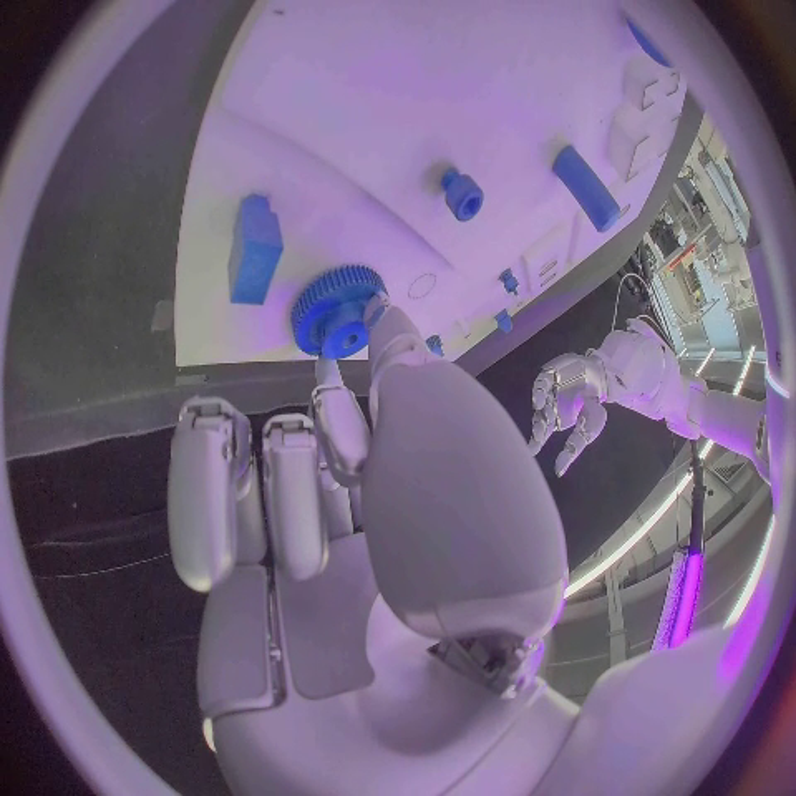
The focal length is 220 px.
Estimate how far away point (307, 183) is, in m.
0.06
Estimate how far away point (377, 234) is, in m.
0.10
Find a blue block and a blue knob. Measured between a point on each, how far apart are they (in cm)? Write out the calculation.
Blue block: pixel (257, 247), depth: about 5.3 cm
Blue knob: pixel (463, 194), depth: about 6.8 cm
Offset in the image plane: about 7.1 cm
Depth offset = 6.8 - 5.3 = 1.5 cm
Straight-line distance = sqrt(offset in the image plane^2 + depth offset^2) = sqrt(7.1^2 + 1.5^2) = 7.3 cm
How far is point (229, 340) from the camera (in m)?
0.11
